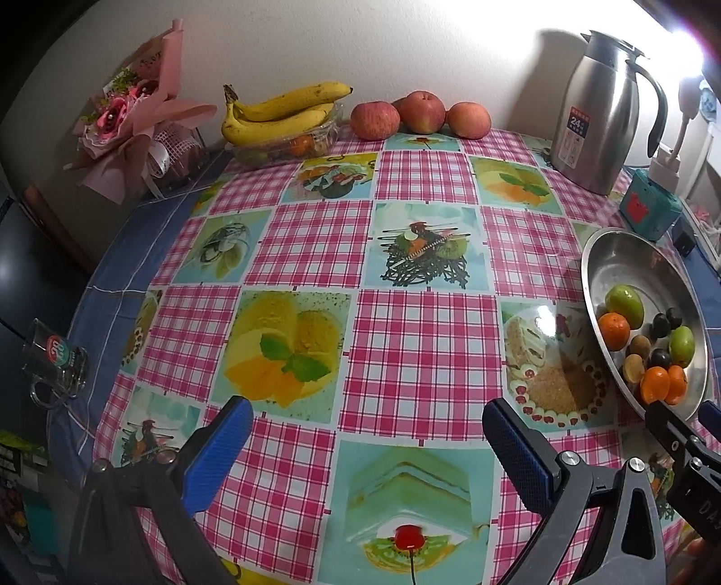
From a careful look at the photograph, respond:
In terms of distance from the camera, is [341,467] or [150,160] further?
[150,160]

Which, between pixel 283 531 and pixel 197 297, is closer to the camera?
pixel 283 531

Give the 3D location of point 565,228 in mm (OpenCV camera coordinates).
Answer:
(244, -108, 260)

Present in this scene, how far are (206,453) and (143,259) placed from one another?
42.4 cm

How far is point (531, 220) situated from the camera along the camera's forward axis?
0.887ft

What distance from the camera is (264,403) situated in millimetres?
209

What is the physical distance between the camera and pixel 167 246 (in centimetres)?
33.3

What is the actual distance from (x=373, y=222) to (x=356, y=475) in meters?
0.247

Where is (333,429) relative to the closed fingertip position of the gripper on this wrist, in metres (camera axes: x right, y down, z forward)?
(-0.023, 0.049, 0.063)

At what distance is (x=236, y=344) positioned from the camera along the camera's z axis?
0.239m

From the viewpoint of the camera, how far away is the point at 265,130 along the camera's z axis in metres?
0.333

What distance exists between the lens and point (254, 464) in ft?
0.597

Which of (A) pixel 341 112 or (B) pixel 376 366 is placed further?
(A) pixel 341 112

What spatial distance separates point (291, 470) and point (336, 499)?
0.040m

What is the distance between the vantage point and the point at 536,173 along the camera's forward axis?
31.0 centimetres

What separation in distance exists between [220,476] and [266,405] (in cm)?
13.9

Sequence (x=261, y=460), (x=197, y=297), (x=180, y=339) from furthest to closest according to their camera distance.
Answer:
(x=197, y=297) → (x=180, y=339) → (x=261, y=460)

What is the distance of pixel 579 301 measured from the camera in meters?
0.215

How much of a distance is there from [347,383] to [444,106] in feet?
1.593

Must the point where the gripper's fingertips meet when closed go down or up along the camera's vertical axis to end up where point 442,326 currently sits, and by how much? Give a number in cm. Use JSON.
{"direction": "up", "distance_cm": 2.7}

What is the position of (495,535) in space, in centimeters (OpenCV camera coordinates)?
(9.2, 15.5, 13.4)

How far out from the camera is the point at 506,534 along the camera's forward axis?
0.434 feet

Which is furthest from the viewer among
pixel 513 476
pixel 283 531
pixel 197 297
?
pixel 197 297

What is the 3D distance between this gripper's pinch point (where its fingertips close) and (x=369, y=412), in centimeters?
7.7

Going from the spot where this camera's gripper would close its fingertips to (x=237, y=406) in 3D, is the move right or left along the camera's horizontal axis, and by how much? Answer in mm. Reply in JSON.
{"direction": "left", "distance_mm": 49}

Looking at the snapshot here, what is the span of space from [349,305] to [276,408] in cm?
10.8

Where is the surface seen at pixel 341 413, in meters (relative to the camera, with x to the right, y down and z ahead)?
(-0.018, 0.073, 0.200)
